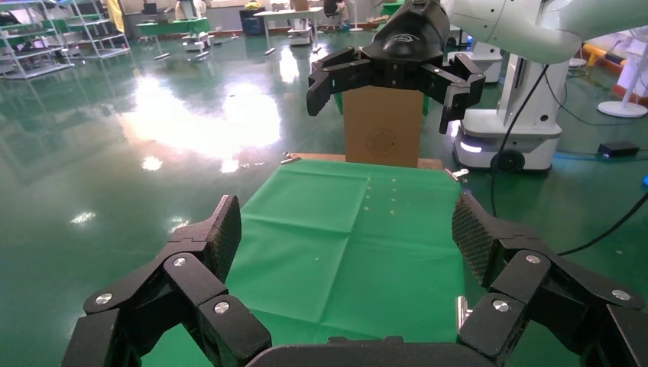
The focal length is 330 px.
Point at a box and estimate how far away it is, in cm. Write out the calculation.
Location: (383, 116)
Opposite edges: (344, 122), (420, 129)
Size in pixels = sqrt((420 - 344)^2 + (129 - 122)^2) = 76 px
Physical size: about 39.1 cm
Depth = focal length * physical size / size in pixels = 330 * 39.1 / 76 = 169.8 cm
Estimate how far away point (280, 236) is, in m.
0.818
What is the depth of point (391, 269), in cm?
73.1
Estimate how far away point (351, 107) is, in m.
1.678
